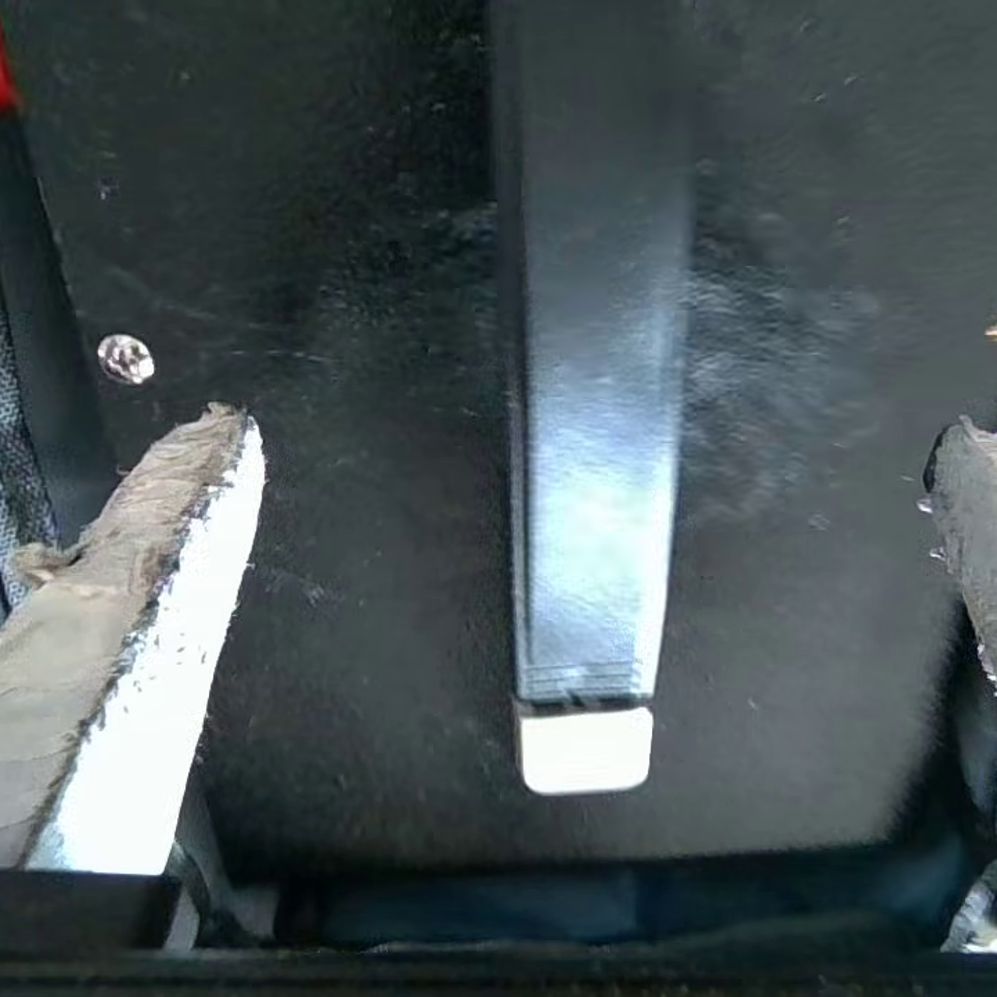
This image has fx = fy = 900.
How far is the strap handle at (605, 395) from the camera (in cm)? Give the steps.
Physical size ≈ 2.6 cm
Edge pixels: (513, 398), (681, 393)
Size in pixels = √((681 − 513)² + (398 − 393)²) = 168 px
Distance = focal length × physical size ÷ size in pixels = 900 × 2.6 ÷ 168 = 13.9 cm
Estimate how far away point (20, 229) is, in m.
0.15
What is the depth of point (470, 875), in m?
0.20
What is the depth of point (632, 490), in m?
0.14
